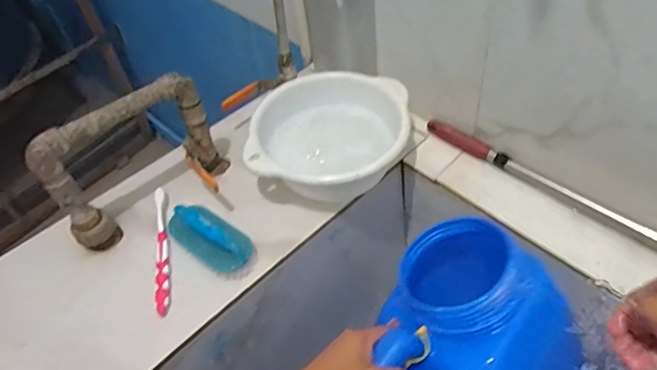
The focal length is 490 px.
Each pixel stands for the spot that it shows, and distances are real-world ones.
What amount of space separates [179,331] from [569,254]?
0.446 m

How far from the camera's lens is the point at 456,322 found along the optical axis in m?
0.437

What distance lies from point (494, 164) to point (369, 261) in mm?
226

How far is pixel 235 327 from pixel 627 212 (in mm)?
462

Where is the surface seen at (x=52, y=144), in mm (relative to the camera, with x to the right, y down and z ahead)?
(-280, -42, 516)

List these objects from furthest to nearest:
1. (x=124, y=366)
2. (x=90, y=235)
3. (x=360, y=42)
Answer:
(x=360, y=42)
(x=90, y=235)
(x=124, y=366)

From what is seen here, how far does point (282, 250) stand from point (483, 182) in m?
0.272

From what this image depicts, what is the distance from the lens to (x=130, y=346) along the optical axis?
548 mm

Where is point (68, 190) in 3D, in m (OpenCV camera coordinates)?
(-0.283, 0.005, 0.556)

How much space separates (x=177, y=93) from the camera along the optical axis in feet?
1.909

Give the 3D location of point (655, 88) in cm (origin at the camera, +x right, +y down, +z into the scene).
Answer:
(31.0, -9.1, 44.0)

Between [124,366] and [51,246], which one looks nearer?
[124,366]

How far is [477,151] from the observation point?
65.3 cm

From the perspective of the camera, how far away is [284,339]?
0.652 m

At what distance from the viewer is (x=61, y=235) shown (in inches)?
25.26

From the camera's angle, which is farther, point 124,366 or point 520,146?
point 520,146

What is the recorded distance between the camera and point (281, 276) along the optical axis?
1.993ft

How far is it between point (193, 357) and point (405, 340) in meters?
0.263

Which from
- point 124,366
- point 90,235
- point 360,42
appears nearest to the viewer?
point 124,366

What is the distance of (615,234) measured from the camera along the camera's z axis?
1.786 feet

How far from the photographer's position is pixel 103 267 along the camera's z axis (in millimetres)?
621

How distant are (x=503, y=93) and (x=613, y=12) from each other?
17.0cm
